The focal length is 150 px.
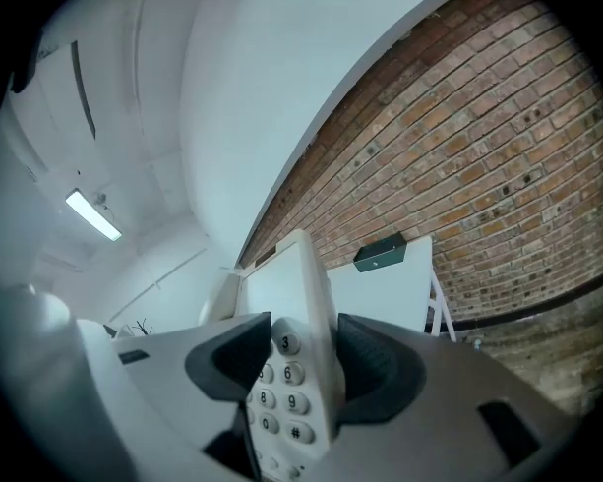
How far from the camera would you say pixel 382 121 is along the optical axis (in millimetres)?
451

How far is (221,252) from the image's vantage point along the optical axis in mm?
2927

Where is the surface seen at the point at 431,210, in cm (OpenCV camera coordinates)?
(54.5, -13.1, 50.1)

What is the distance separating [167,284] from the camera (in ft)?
7.997

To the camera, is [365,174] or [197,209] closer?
[365,174]

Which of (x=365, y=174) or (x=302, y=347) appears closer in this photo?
(x=302, y=347)

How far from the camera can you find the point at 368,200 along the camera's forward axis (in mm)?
677

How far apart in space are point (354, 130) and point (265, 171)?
0.532 meters

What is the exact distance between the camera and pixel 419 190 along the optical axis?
0.500 m

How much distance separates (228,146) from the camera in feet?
2.980

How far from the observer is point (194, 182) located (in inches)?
73.99

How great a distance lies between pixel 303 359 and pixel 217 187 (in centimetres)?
169.5

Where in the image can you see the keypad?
[286,389]

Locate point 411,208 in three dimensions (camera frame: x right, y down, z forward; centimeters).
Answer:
(48.2, -14.5, 55.6)

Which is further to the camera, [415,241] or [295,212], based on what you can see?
[295,212]

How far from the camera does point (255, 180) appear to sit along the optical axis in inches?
36.58

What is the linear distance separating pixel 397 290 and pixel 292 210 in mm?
842

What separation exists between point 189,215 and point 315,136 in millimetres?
3676
